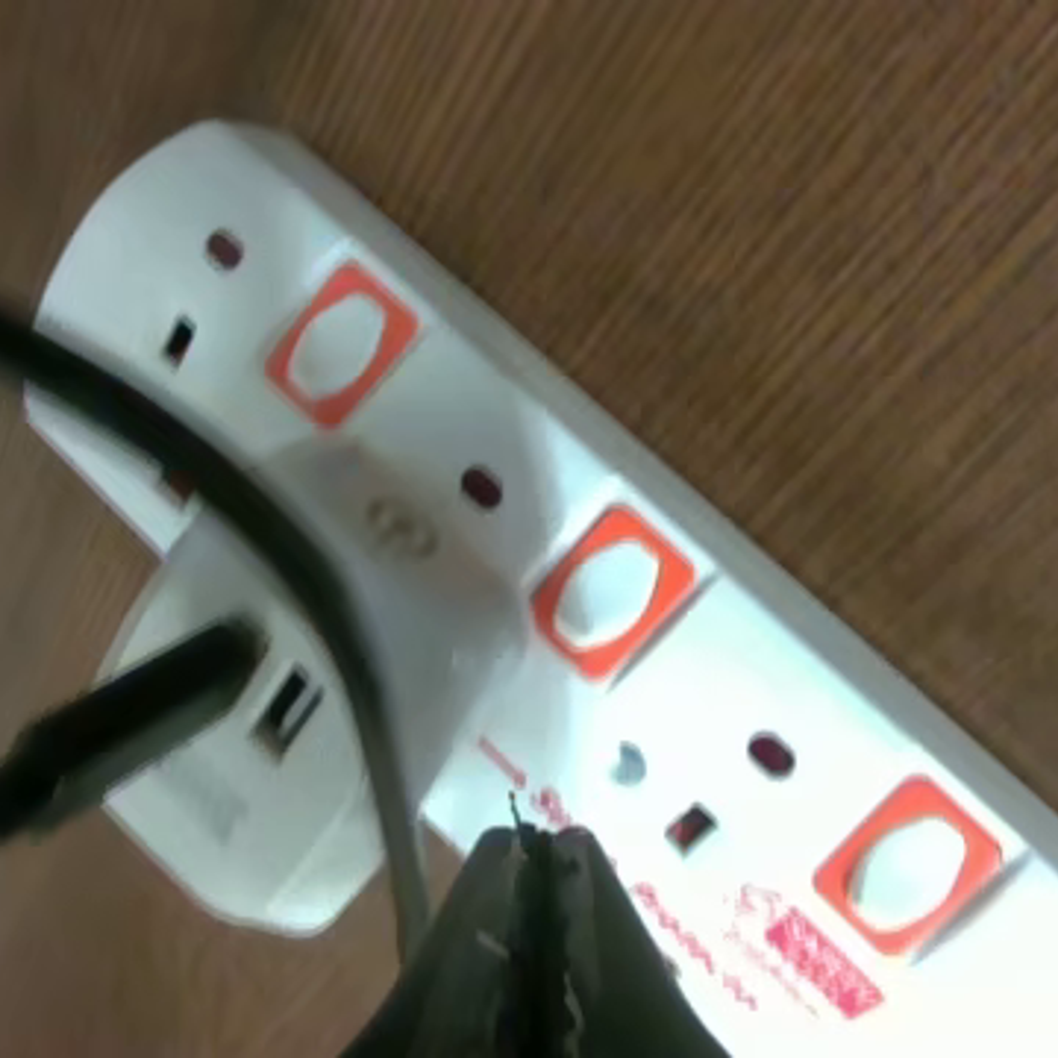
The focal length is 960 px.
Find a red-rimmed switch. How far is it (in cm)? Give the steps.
Position in the image: (348, 339)
Endpoints: (294, 402), (387, 292)
Size in pixels = sqrt((387 - 294)**2 + (402 - 292)**2) = 144 px
Actual size ~ 2.2 cm
Depth = focal length * actual size / size in pixels = 960 * 2.2 / 144 = 14.7 cm
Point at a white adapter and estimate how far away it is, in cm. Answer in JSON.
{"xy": [248, 809], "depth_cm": 12.3}
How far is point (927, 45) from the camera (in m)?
0.122
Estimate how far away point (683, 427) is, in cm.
14.8
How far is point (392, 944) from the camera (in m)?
0.205
